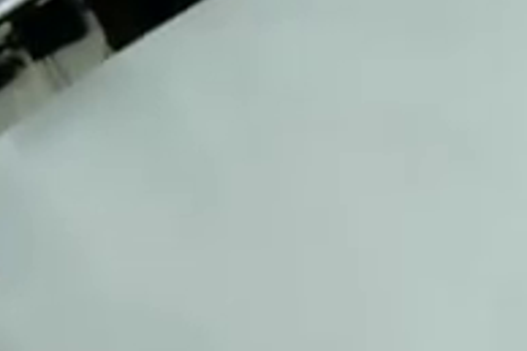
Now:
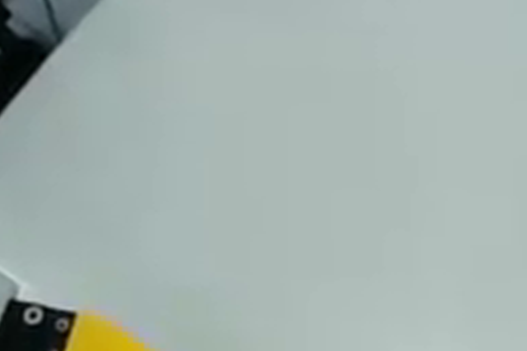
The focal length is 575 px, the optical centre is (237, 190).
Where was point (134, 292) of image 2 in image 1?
[308, 297]
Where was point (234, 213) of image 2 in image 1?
[431, 262]
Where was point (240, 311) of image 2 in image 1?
out of view
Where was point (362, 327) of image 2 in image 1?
out of view
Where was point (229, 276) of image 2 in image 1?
[419, 324]
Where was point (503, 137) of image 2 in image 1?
out of view
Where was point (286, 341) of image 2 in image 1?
out of view
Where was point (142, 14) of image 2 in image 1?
out of view
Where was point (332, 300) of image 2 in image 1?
out of view
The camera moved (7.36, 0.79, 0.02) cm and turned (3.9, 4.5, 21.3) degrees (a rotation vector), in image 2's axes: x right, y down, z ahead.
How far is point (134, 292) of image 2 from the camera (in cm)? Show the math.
In image 1: (308, 297)
Lens distortion: small
With the camera's turn undone = (308, 297) rotated by (-3.9, -4.5, -21.3) degrees = (305, 311)
Shift in x = 305 - 134 = 171 px
Pixels from centre = 305 - 237 = 68 px
Depth = (focal length * move right - pixels from centre * move ahead) / shift = (575 * 7.36 - 68 * 0.02) / 171 = (4232 - 1.36) / 171 = 4230.64 / 171 = 24.7 cm
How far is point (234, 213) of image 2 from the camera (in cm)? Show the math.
In image 1: (431, 262)
Lens distortion: too large to triangulate
Depth: about 23.8 cm
